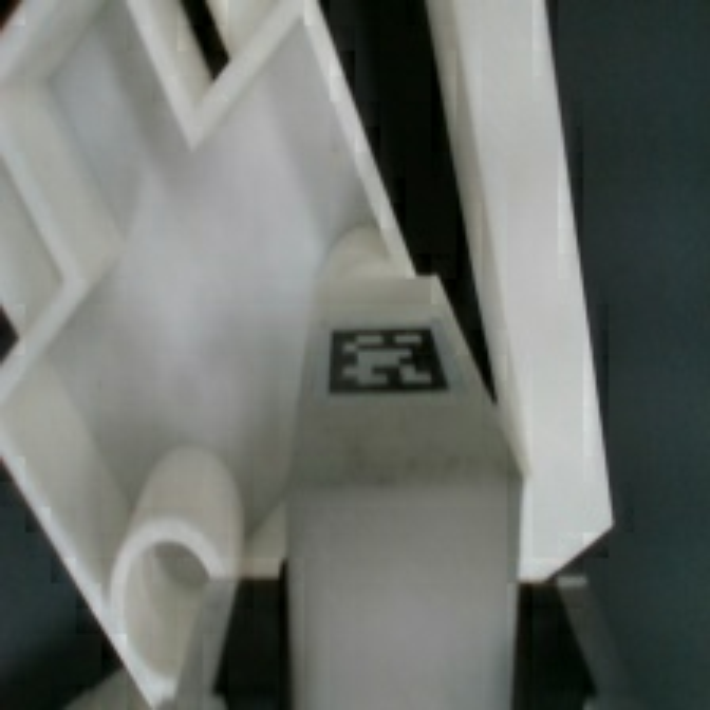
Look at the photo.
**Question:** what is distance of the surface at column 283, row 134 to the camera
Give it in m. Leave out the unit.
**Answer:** 0.145

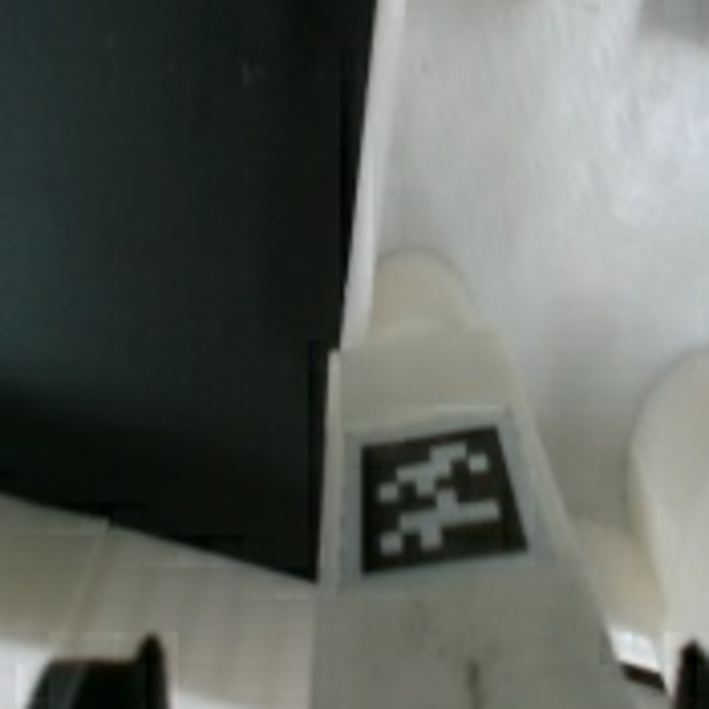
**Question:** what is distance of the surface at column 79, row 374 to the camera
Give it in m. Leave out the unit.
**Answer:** 0.147

